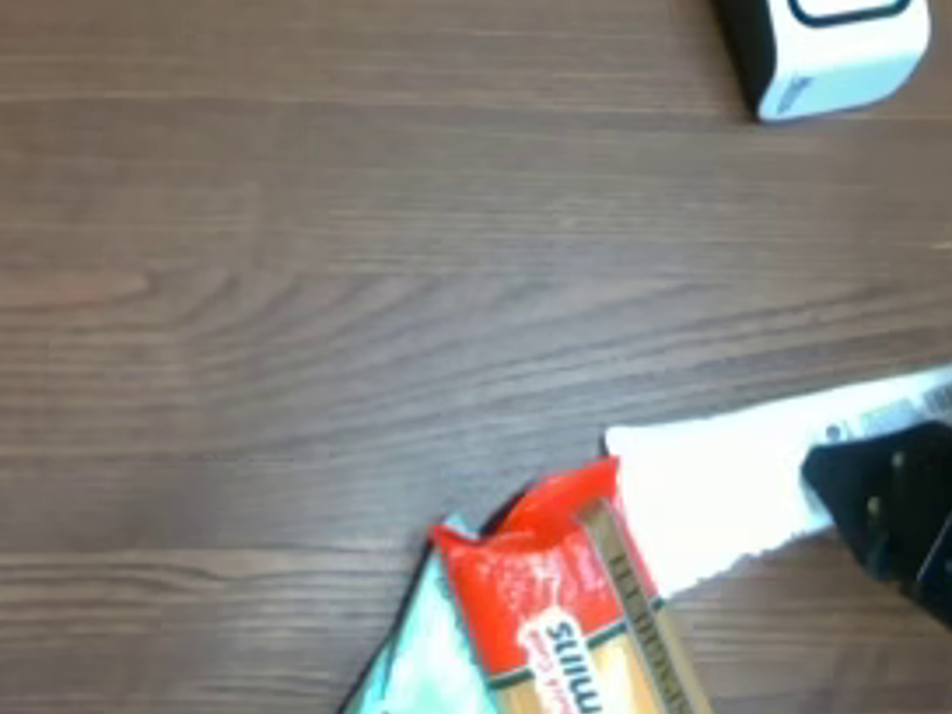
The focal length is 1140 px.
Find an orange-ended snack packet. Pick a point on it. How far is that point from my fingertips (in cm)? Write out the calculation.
Where the fingertips would meet: at (549, 608), depth ≈ 9.5 cm
Orange-ended snack packet: at (579, 656), depth ≈ 45.4 cm
Ahead = object depth − fingertip depth = 45.4 − 9.5 = 35.9 cm
Right of the fingertips ≈ 0.8 cm
Down from the fingertips ≈ 14.6 cm
Straight-line distance = √(ahead² + right² + down²) = √(35.9² + 0.8² + 14.6²) = 38.8 cm
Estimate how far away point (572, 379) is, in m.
0.546
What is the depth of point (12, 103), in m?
0.539
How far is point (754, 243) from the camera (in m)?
0.591
